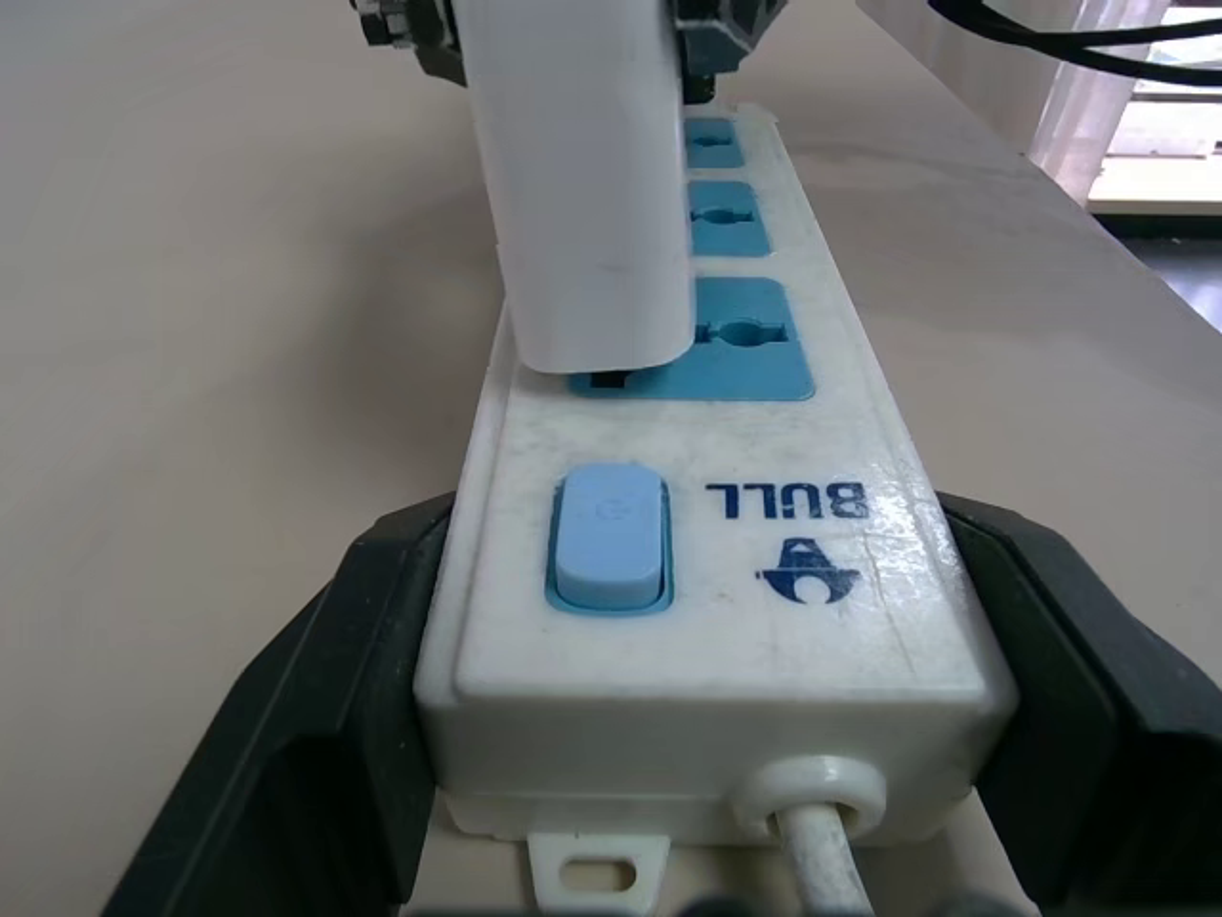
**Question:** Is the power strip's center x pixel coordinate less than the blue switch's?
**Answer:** No

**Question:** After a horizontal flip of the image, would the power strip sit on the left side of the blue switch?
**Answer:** Yes

